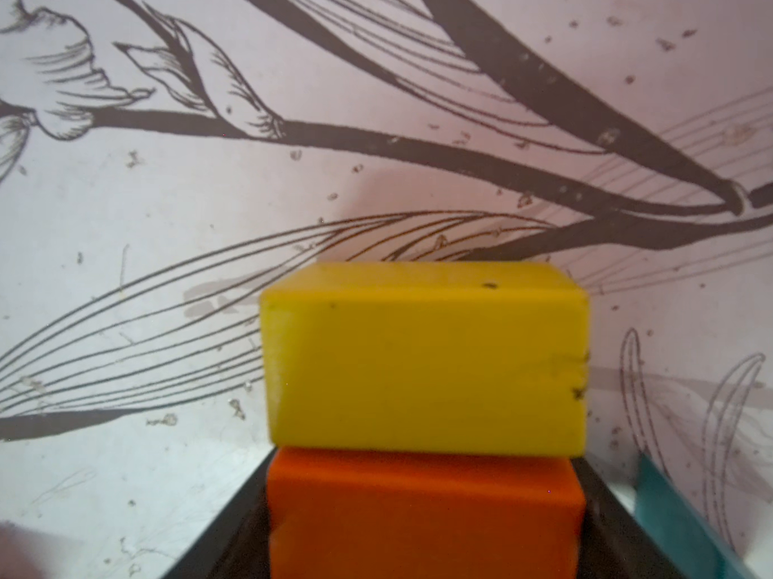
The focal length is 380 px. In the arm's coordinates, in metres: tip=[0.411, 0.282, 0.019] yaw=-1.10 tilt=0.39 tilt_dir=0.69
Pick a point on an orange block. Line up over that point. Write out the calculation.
Orange block: pixel (425, 516)
Spot straight below the gripper: (422, 461)
Gap right in the image ~ 0.003 m
Gap up in the image ~ 0.006 m, after correcting for the viewing angle (in raw pixels, the point is below the landing spot)
Image right, in the arm's axes = (cos(yaw), sin(yaw)) = (cos(-1.10), sin(-1.10)) = (0.454, -0.891)
Image up, in the arm's axes = (-sin(yaw), cos(yaw)) = (0.891, 0.454)
Move = gap right * image right + gap up * image up = 0.003 * (0.454, -0.891) + 0.006 * (0.891, 0.454) = (0.007, 0.000) m
Goal = tip + move = (0.411, 0.282) + (0.007, 0.000) = (0.418, 0.282) m
Distance to move = sqrt(0.007**2 + 0.000**2) = 0.007 m
Lined up to begin with (within 0.02 m)? 0.007 < 0.02, so yes
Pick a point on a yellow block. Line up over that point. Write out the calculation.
Yellow block: pixel (425, 359)
Spot straight below the gripper: (422, 461)
Gap right in the image ~ 0.002 m
Gap up in the image ~ 0.034 m
Image right, in the arm's axes = (cos(yaw), sin(yaw)) = (cos(-1.10), sin(-1.10)) = (0.454, -0.891)
Image up, in the arm's axes = (-sin(yaw), cos(yaw)) = (0.891, 0.454)
Move = gap right * image right + gap up * image up = 0.002 * (0.454, -0.891) + 0.034 * (0.891, 0.454) = (0.031, 0.014) m
Goal = tip + move = (0.411, 0.282) + (0.031, 0.014) = (0.442, 0.296) m
Distance to move = sqrt(0.031**2 + 0.014**2) = 0.034 m
Lined up to begin with (within 0.02 m)? 0.034 >= 0.02, so no
